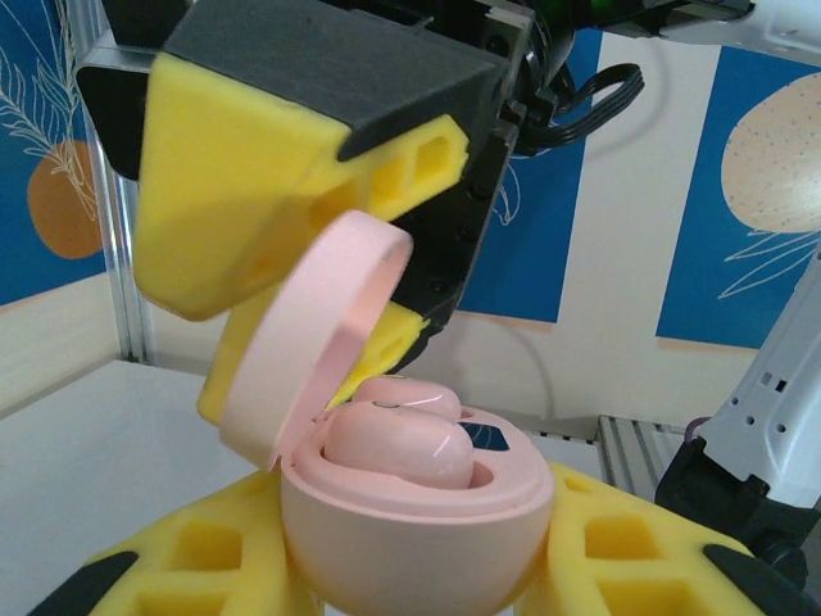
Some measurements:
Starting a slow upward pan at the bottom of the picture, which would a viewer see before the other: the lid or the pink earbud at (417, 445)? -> the pink earbud
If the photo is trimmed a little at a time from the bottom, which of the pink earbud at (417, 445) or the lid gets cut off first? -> the pink earbud
